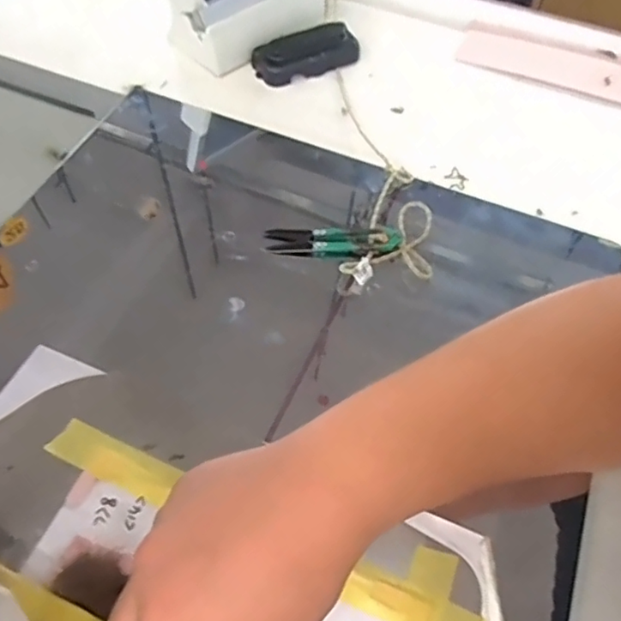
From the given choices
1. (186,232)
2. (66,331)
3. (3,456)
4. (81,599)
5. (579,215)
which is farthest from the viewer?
(579,215)

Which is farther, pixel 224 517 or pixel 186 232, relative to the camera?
pixel 186 232

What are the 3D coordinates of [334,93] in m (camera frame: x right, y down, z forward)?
(0.023, -0.215, 0.552)

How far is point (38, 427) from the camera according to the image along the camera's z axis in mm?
347

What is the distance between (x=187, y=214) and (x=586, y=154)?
14.43 inches

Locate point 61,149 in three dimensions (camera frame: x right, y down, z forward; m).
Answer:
(-0.218, -0.141, 0.486)

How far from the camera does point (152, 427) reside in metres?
0.353

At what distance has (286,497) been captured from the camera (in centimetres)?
24.0

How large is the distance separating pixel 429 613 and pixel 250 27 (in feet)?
1.719

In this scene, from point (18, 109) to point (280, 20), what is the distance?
0.267 meters

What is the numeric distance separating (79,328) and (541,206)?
0.390m

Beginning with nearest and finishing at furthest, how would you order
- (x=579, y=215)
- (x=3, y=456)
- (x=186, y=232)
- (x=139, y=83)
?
(x=3, y=456) < (x=186, y=232) < (x=579, y=215) < (x=139, y=83)

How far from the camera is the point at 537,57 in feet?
1.890

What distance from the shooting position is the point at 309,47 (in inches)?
22.01

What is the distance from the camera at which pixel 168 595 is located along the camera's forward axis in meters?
0.225

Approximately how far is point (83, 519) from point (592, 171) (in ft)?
1.614

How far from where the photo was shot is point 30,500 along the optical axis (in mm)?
330

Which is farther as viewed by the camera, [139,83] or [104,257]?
[139,83]

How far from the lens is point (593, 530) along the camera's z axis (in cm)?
34.5

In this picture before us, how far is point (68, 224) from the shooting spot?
16.94 inches

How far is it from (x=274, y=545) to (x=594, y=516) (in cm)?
23.1

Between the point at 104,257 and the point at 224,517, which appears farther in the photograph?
the point at 104,257

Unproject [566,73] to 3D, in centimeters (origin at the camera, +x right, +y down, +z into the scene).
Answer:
(26.1, -24.2, 56.7)
